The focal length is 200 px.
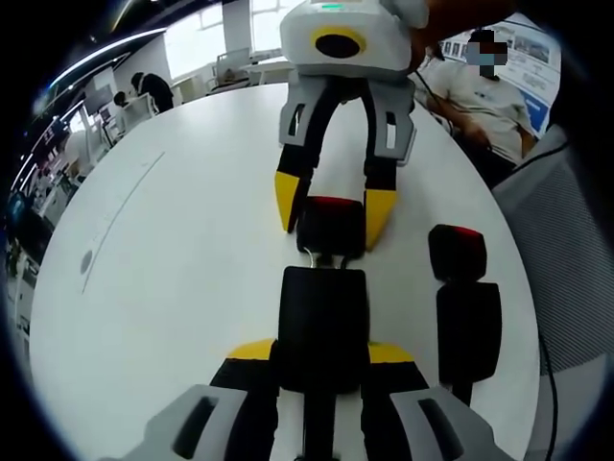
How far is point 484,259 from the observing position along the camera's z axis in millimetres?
127

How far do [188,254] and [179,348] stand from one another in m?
0.084

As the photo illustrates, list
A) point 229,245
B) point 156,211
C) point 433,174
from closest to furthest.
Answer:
point 229,245 < point 156,211 < point 433,174

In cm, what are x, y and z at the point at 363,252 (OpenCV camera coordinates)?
(3.8, 0.4, 15.9)

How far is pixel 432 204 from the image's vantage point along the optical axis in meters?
0.197

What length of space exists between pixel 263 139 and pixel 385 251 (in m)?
0.239

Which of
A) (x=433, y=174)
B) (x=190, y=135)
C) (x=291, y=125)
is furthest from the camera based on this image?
(x=190, y=135)

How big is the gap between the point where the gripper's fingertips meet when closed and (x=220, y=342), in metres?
0.073

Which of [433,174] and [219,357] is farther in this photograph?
[433,174]

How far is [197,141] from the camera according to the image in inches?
11.23

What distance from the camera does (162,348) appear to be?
0.113 m

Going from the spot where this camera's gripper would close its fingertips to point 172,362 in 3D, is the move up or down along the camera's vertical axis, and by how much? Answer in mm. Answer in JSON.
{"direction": "down", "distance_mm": 31}

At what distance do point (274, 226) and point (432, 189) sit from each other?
188 millimetres

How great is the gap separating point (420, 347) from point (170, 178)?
0.354 meters

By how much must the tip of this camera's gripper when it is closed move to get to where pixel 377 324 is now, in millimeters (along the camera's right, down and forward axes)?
(40, -4, 16)

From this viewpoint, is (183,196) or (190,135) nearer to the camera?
(183,196)

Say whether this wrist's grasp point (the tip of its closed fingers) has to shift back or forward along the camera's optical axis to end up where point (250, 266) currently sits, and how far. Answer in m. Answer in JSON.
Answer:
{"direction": "forward", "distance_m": 0.040}

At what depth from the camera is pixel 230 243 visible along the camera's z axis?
0.549ft

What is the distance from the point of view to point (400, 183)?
0.699 ft

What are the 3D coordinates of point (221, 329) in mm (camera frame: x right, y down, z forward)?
(-69, 60, 127)

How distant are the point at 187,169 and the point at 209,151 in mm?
48

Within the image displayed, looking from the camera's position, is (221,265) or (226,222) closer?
(221,265)

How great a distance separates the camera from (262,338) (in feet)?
0.413

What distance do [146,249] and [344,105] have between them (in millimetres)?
447

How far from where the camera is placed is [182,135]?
31.4 centimetres

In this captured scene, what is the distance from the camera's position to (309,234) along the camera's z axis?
5.97 inches

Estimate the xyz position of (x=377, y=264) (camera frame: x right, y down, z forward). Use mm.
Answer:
(49, 14, 157)
